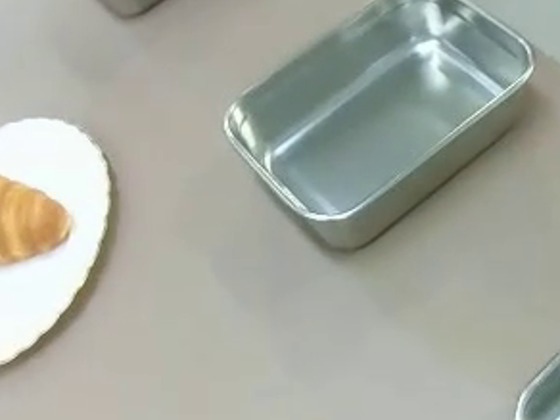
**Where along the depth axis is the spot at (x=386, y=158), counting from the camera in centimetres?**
46.3 centimetres

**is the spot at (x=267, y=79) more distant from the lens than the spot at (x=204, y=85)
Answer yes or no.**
no

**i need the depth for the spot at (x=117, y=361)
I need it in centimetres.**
44.2 centimetres

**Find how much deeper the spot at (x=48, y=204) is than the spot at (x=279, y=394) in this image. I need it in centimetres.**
9.7 centimetres

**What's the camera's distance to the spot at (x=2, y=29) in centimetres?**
68.4 centimetres

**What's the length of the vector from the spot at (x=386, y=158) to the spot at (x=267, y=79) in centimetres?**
9.6 centimetres

